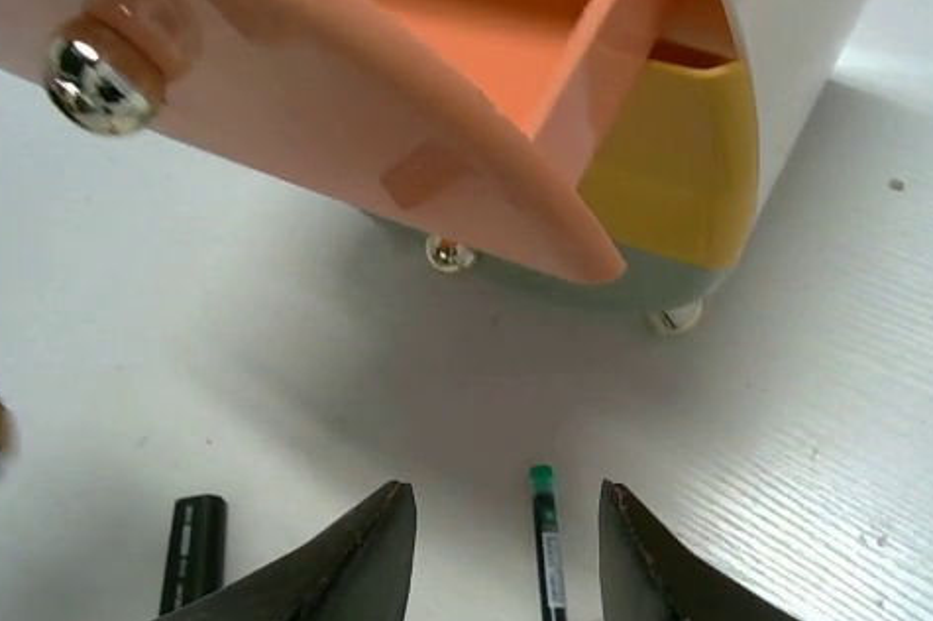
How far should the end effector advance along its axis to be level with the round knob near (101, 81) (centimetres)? 6.7 cm
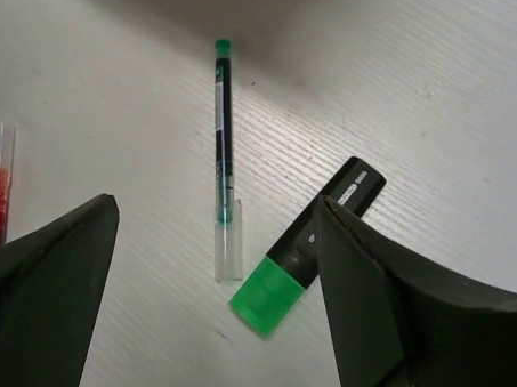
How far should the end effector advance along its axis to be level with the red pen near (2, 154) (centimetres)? 9.4 cm
